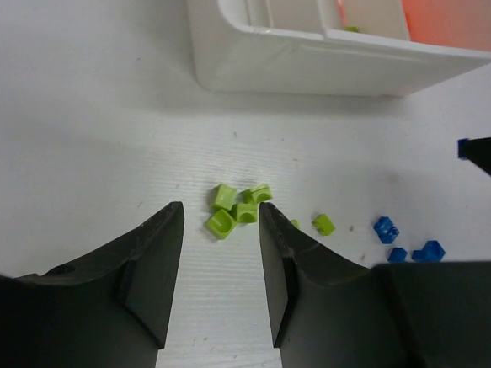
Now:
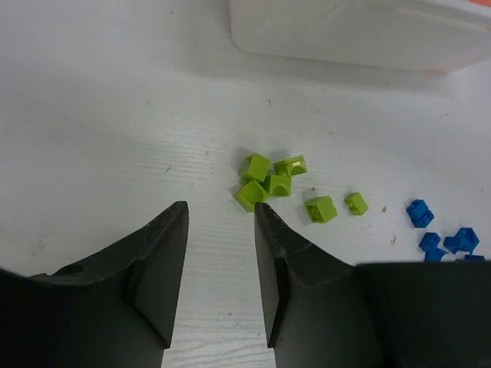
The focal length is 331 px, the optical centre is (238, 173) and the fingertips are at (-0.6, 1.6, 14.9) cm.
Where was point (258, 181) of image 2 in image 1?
[226, 210]
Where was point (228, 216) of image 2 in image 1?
[199, 245]
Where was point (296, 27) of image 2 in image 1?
[250, 68]
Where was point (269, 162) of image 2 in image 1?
[236, 191]
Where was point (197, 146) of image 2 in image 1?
[166, 181]
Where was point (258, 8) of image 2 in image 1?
[214, 54]
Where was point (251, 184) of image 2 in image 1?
[220, 213]
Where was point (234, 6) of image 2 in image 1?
[197, 50]
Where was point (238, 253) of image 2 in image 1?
[211, 280]
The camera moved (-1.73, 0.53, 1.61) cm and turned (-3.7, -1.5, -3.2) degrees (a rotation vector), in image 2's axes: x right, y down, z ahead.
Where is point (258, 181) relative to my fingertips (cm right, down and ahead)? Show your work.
In image 1: (226, 210)
Lens distortion: small
Corrected for the turn = (226, 210) rotated by (3.7, 1.5, 3.2) degrees = (233, 188)
Disparity in x = 233 - 258 = -25 px
Pixels from centre = 233 - 238 = -5 px
Depth = (focal length × move right - pixels from centre × move ahead) / disparity = (331 × (-1.73) - (-5) × 1.61) / (-25) = (-572.63 - (-8.05)) / (-25) = -564.58 / (-25) = 22.6 cm
Right of the camera = (x - centre x) × depth / focal length = (258 - 238) × 22.6 / 331 = 1.4 cm
Down from the camera = (y - centre y) × depth / focal length = (181 - 173) × 22.6 / 331 = 0.5 cm
Offset = (right, down, depth) - fingertips = (1.4, 0.5, 22.6) - (-0.6, 1.6, 14.9) = (2.0, -1.1, 7.7) cm
Would closing now pinch that exact spot? no
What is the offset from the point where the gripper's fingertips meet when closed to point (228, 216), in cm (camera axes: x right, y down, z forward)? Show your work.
In image 1: (199, 245)
Lens distortion: small
Corrected for the turn = (199, 245) rotated by (3.7, 1.5, 3.2) degrees = (205, 221)
Disparity in x = 205 - 228 = -23 px
Pixels from centre = 205 - 238 = -33 px
Depth = (focal length × move right - pixels from centre × move ahead) / disparity = (331 × (-1.73) - (-33) × 1.61) / (-23) = (-572.63 - (-53.13)) / (-23) = -519.5 / (-23) = 22.6 cm
Right of the camera = (x - centre x) × depth / focal length = (228 - 238) × 22.6 / 331 = -0.7 cm
Down from the camera = (y - centre y) × depth / focal length = (216 - 173) × 22.6 / 331 = 2.9 cm
Offset = (right, down, depth) - fingertips = (-0.7, 2.9, 22.6) - (-0.6, 1.6, 14.9) = (-0.1, 1.3, 7.7) cm
Would closing now pinch that exact spot? no
